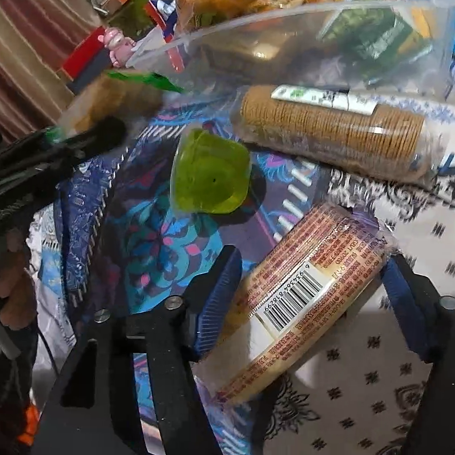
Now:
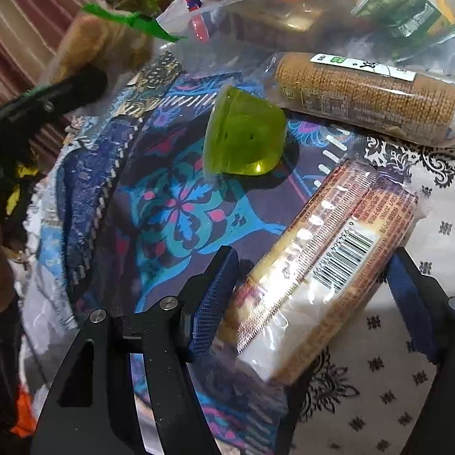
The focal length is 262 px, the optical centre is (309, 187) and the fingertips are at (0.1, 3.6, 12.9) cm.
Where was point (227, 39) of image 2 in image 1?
[201, 67]
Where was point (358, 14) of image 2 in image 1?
[323, 38]
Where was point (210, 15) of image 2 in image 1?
[184, 47]
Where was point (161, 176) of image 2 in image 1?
[144, 209]
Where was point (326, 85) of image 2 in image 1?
[287, 121]
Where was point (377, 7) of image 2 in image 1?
[343, 29]
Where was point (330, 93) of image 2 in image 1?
[291, 129]
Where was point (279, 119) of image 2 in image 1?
[242, 159]
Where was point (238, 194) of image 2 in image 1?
[210, 230]
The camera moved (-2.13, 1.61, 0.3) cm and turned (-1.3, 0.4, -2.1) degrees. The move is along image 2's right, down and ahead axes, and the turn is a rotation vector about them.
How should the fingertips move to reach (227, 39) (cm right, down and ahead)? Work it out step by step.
In image 1: (201, 67)
Lens distortion: too large to triangulate
Depth by eye ≈ 17.2 cm
Right of the camera ≈ -6.4 cm
Down from the camera ≈ -11.5 cm
From the fingertips = (right, down, depth) - fingertips = (-6.4, -11.5, 17.2) - (0.1, 3.6, 12.9) = (-6.5, -15.1, 4.3) cm
Between the fingers? no
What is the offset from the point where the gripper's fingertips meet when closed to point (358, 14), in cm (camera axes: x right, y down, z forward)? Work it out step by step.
In image 1: (323, 38)
Lens distortion: too large to triangulate
Depth by eye ≈ 13.7 cm
Right of the camera ≈ 3.1 cm
Down from the camera ≈ -11.0 cm
From the fingertips = (right, down, depth) - fingertips = (3.1, -11.0, 13.7) - (0.1, 3.6, 12.9) = (3.0, -14.6, 0.8) cm
Between the fingers? no
